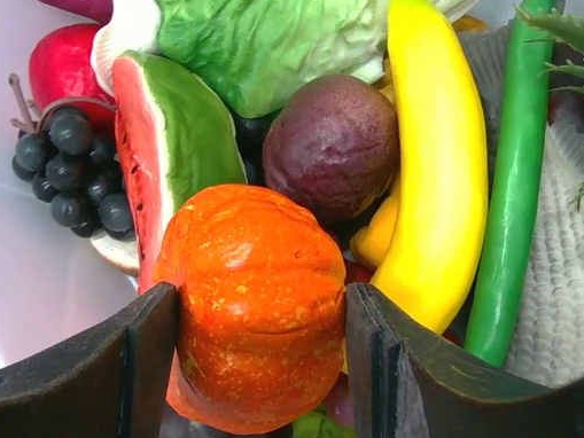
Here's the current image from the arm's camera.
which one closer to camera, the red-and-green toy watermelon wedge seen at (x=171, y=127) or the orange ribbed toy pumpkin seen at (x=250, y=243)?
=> The orange ribbed toy pumpkin is closest.
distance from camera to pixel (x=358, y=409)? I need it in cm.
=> Around 12.9 centimetres.
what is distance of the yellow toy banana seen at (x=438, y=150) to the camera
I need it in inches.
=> Roughly 7.0 inches from the viewpoint.
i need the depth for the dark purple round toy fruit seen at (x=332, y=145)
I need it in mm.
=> Roughly 186 millimetres.
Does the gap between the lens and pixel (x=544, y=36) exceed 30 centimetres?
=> Nope.
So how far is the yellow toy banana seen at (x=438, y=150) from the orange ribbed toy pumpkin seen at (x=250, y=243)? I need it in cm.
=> Roughly 8.2 centimetres.
